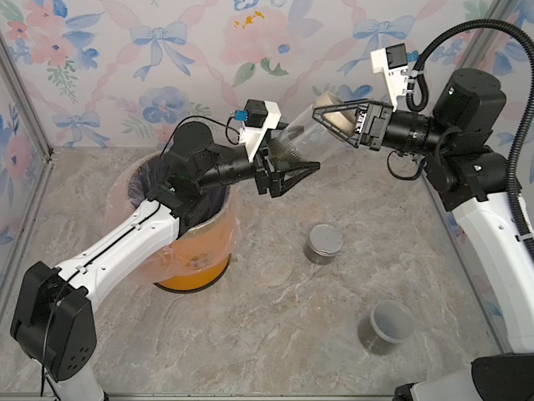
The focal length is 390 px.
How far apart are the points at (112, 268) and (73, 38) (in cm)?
72.1
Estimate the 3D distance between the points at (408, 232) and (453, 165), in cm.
61.3
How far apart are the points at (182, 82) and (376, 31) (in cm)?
51.3
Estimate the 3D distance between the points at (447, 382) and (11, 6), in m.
1.144
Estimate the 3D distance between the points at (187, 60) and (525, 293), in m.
0.862
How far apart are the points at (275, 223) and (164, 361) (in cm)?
45.4
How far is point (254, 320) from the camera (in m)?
0.892
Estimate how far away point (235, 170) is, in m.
0.617
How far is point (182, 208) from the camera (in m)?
0.583
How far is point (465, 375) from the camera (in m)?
0.528
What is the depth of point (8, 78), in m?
1.021
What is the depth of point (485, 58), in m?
0.975
